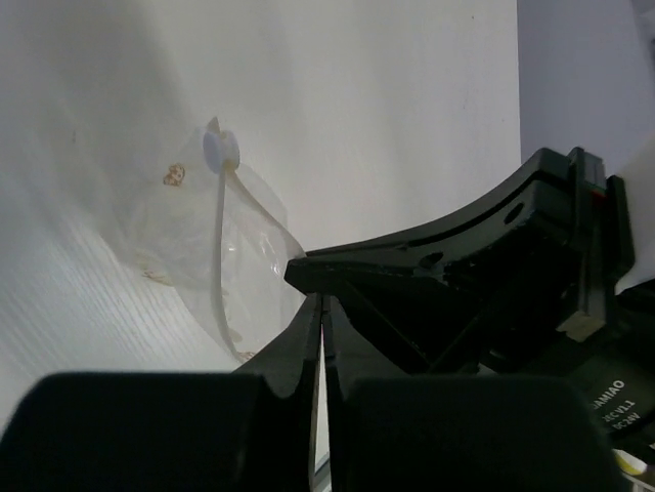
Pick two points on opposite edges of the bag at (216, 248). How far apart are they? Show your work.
Actual size ~ 11.4 cm
Edges: (168, 284), (279, 202)
Size in pixels = sqrt((279 - 168)**2 + (284 - 202)**2) = 138 px
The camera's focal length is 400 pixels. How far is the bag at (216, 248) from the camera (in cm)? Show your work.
Depth = focal length * actual size / size in pixels = 400 * 11.4 / 138 = 33.0 cm
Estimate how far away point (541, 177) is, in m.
0.127
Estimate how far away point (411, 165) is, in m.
0.473
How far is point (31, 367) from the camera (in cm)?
24.1
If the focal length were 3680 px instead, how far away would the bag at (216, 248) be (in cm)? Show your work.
Depth = focal length * actual size / size in pixels = 3680 * 11.4 / 138 = 304.0 cm
